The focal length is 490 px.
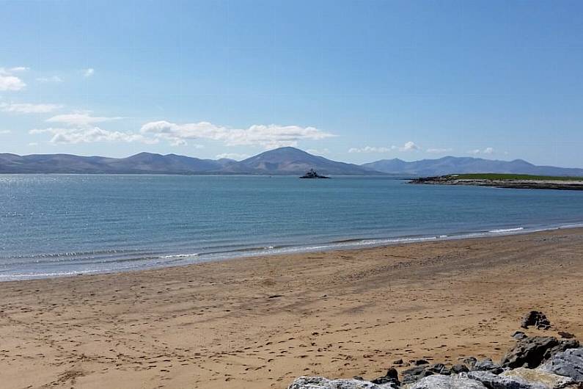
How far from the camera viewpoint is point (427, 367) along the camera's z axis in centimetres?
848

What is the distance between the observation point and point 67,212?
49.2m

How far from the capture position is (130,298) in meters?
15.4

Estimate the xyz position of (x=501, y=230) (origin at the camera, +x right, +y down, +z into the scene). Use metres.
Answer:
(16.51, 2.86, 38.59)

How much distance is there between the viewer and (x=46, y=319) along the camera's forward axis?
1288cm

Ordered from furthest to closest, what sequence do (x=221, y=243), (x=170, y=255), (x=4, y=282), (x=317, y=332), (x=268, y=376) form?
(x=221, y=243) > (x=170, y=255) > (x=4, y=282) > (x=317, y=332) > (x=268, y=376)

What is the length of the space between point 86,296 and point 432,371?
11.7 m

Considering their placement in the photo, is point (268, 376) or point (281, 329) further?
point (281, 329)

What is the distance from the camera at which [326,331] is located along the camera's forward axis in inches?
462

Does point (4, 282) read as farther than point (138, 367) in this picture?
Yes

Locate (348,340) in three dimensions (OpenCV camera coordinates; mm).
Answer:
(1280, 3258, 10969)

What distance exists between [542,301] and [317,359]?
8691 mm

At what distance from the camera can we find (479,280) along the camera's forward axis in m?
18.4

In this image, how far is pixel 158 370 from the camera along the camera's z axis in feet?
30.5

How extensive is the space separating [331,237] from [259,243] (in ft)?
18.4

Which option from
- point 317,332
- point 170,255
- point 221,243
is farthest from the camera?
point 221,243

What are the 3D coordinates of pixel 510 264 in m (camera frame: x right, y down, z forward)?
(9.90, 3.17, 22.20)

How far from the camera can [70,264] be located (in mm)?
22641

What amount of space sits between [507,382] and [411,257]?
17841mm

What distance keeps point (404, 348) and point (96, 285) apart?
11595mm

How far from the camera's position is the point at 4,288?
1680 cm

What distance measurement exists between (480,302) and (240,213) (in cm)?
3718

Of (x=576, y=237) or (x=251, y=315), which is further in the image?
(x=576, y=237)
